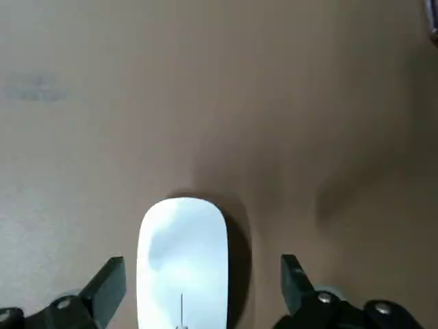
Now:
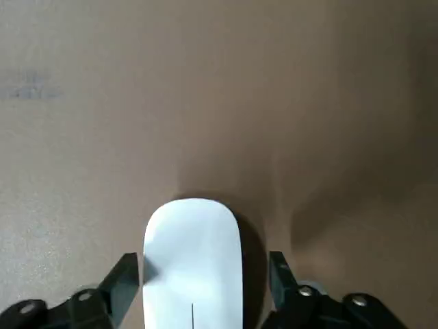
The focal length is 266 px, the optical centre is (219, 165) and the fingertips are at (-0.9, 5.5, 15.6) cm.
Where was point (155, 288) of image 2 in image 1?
[146, 283]
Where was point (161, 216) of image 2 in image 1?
[155, 214]
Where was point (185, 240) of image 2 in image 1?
[176, 236]
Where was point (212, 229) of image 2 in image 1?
[202, 226]
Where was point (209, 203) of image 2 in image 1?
[200, 202]
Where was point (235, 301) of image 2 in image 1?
[220, 294]
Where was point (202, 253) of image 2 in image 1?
[191, 249]
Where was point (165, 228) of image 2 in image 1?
[159, 225]
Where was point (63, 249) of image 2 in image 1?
[55, 249]
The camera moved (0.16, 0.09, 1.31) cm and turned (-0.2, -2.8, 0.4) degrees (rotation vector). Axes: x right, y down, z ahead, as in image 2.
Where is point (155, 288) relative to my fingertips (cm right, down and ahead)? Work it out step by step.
In image 1: (146, 283)
Lens distortion: small
Without the rotation = (146, 283) rotated by (0.2, 2.8, -0.4) degrees = (161, 281)
Shift in y = 281 - 288 = -7 px, too small to triangulate
Depth: about 14.9 cm
Right of the camera = (x - centre x) * depth / focal length = (155 - 219) * 14.9 / 266 = -3.6 cm
Down from the camera = (y - centre y) * depth / focal length = (288 - 165) * 14.9 / 266 = 6.9 cm
Offset = (right, down, depth) - fingertips = (-3.6, 6.9, 14.9) - (-0.9, 5.5, 15.6) = (-2.7, 1.4, -0.7) cm
Between the fingers? maybe
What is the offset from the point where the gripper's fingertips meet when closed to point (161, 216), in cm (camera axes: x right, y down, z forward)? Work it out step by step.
In image 1: (155, 214)
Lens distortion: small
Without the rotation = (155, 214) rotated by (0.2, 2.8, -0.4) degrees = (169, 213)
Shift in x = 169 - 161 = 8 px, too small to triangulate
Depth: about 15.3 cm
Right of the camera = (x - centre x) * depth / focal length = (161 - 219) * 15.3 / 266 = -3.3 cm
Down from the camera = (y - centre y) * depth / focal length = (216 - 165) * 15.3 / 266 = 2.9 cm
Offset = (right, down, depth) - fingertips = (-3.3, 2.9, 15.3) - (-0.9, 5.5, 15.6) = (-2.4, -2.6, -0.3) cm
Between the fingers? no
